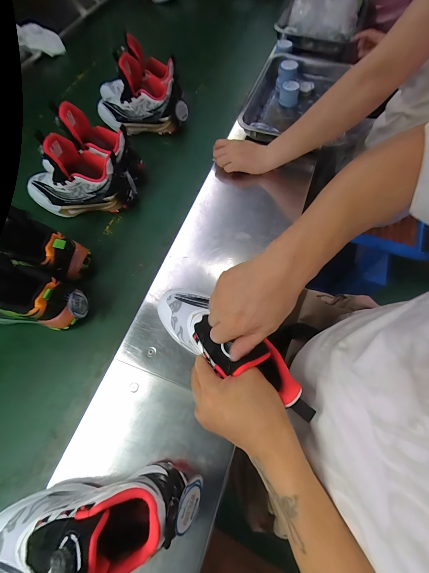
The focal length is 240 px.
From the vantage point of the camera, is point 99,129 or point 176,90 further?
point 176,90

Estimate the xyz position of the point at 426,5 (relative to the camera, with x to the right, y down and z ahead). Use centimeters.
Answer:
(30.8, -40.7, 33.9)

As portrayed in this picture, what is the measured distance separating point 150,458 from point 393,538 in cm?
29.7

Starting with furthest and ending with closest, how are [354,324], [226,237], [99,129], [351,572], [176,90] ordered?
[176,90] → [99,129] → [226,237] → [354,324] → [351,572]

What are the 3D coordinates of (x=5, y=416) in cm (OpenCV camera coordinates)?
(-35.9, 22.3, 42.8)

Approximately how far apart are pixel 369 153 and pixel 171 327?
353 millimetres

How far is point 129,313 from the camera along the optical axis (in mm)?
491

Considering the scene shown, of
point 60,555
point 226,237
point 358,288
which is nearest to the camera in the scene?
point 60,555

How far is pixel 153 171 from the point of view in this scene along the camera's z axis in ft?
2.04

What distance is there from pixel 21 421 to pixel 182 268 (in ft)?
1.24

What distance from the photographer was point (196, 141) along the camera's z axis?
0.70m

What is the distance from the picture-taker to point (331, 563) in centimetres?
21.9

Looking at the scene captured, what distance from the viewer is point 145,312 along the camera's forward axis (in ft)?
1.47

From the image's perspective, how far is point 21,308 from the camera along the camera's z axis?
16.19 inches

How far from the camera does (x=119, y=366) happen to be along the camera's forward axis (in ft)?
1.38

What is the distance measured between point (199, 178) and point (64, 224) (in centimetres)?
35.2

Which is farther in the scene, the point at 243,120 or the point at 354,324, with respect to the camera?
the point at 243,120

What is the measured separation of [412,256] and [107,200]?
2.821 feet

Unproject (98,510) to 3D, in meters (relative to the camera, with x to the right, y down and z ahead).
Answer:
(-0.119, 0.230, 0.256)

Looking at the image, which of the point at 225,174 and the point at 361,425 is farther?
the point at 225,174

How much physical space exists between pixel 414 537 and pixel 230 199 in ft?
1.75

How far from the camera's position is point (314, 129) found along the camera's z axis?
45.2cm

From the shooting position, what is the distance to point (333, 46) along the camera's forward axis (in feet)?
2.34
